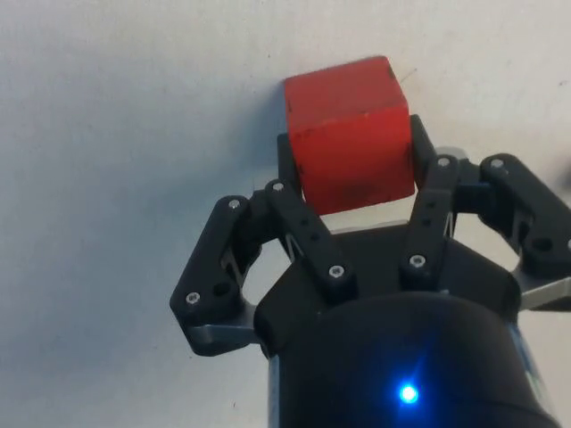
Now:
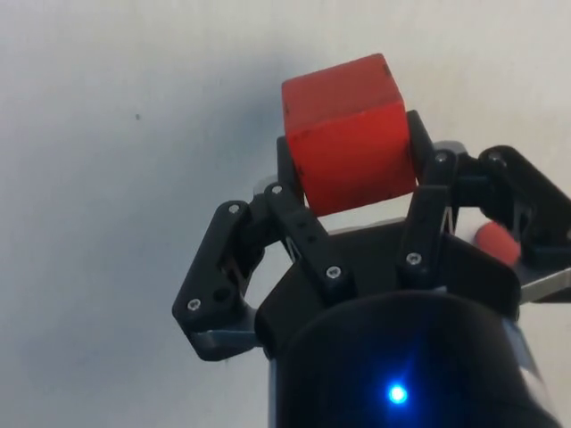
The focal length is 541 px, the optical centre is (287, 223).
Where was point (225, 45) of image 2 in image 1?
out of view
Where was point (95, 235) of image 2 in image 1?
[56, 104]
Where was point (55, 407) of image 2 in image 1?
out of view
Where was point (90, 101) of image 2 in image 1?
out of view
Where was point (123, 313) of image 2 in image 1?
[91, 225]
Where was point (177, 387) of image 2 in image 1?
[156, 327]
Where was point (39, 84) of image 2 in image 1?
out of view
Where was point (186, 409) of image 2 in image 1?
[166, 355]
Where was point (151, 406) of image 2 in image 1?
[120, 348]
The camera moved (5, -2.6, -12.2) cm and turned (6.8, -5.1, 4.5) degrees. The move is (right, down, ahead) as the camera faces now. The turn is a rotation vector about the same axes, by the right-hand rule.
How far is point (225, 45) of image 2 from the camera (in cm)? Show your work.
Same point in image 1: out of view, so can't triangulate
Depth ≈ 32.9 cm
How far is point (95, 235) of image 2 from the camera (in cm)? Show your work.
Same point in image 1: (56, 104)
Lens distortion: small
Corrected for the turn = (56, 104) rotated by (-6.8, 5.1, -4.5) degrees = (109, 188)
Parallax in y = 188 - 235 = -47 px
Pixels from centre = 188 - 223 = -35 px
Depth = (focal length · move down - pixels from centre · move ahead) / parallax = (541 · (-2.6) - (-35) · (-12.2)) / (-47) = (-1406.6 - 427) / (-47) = -1833.6 / (-47) = 39.0 cm
